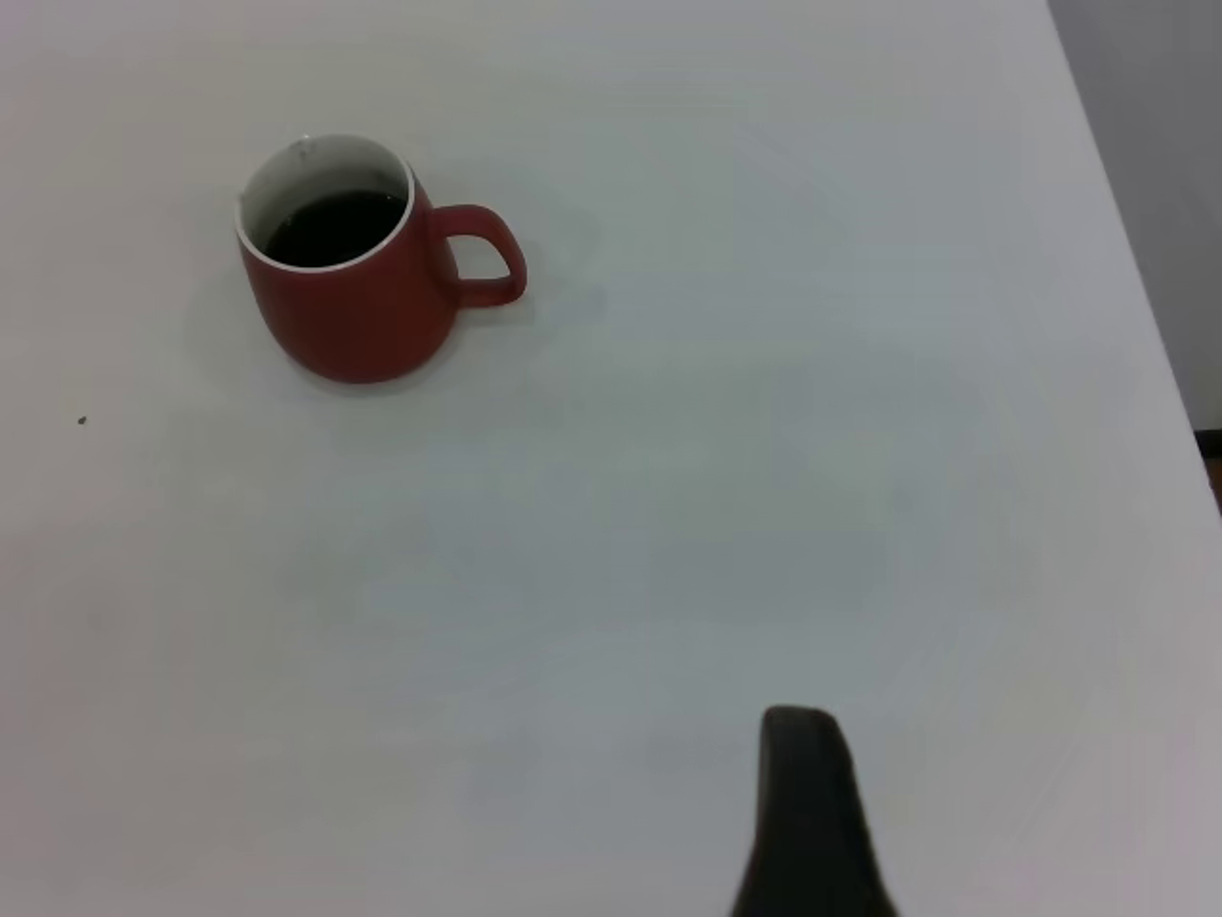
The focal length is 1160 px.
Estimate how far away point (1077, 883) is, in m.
0.457
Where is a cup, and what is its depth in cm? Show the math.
Pixel: (354, 304)
Endpoints: (296, 142), (438, 351)
Size in the image = sqrt((438 - 296)**2 + (351 - 142)**2) = 253 px
Actual size ~ 11.3 cm
Distance from the camera = focal length * actual size / size in the image = 1160 * 11.3 / 253 = 51.8 cm
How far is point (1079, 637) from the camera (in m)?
0.506
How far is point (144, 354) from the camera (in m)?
0.587
